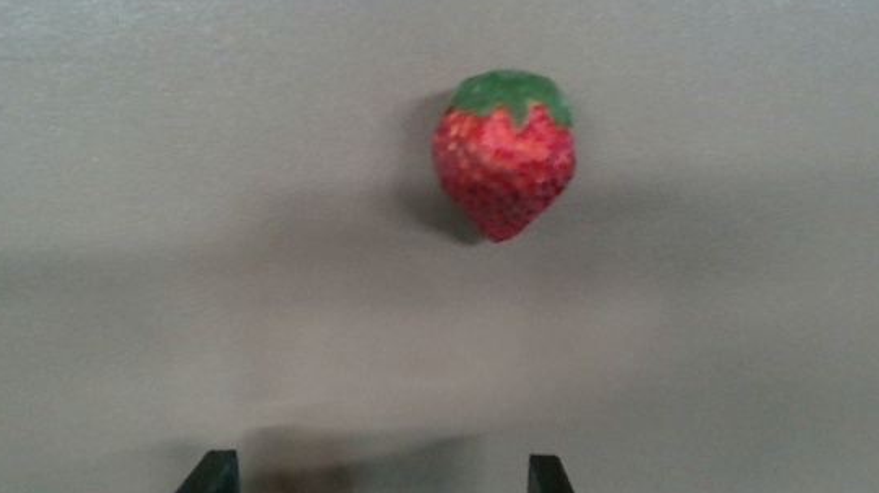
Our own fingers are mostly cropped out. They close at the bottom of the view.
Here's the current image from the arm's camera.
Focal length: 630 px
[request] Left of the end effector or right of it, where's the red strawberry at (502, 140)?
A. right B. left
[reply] A
